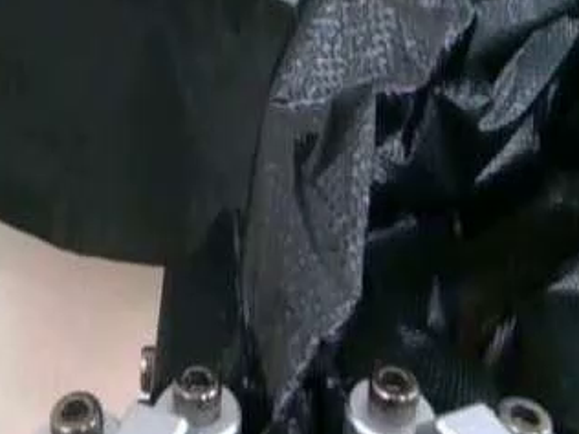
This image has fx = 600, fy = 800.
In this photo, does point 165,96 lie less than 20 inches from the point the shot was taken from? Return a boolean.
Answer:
True
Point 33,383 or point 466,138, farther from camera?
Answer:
point 33,383
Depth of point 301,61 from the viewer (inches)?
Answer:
4.5
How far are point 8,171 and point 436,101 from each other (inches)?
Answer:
7.8
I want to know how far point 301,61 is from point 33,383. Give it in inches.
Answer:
12.2
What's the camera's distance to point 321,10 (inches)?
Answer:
4.7
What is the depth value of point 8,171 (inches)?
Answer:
9.9
